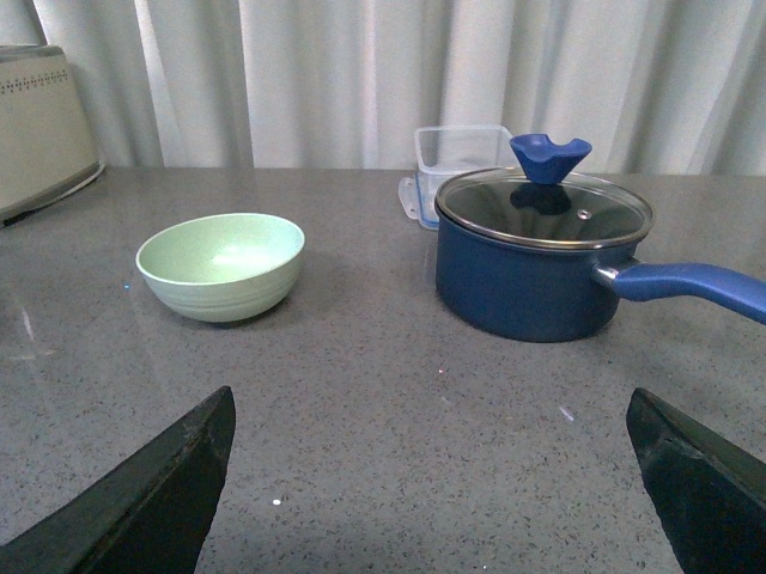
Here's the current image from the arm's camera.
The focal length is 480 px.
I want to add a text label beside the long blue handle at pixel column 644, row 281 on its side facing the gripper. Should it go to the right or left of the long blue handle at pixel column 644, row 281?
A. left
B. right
A.
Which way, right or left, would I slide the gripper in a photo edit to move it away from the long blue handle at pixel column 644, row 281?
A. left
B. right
A.
